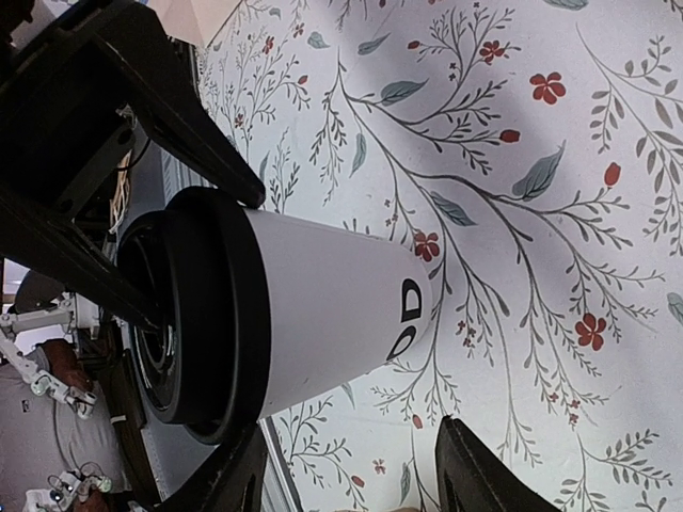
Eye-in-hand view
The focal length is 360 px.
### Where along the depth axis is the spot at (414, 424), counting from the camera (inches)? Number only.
6.9

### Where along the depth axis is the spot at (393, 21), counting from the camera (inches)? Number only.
7.6

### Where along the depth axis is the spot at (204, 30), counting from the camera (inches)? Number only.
14.7

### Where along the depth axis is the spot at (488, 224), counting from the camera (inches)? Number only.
6.0

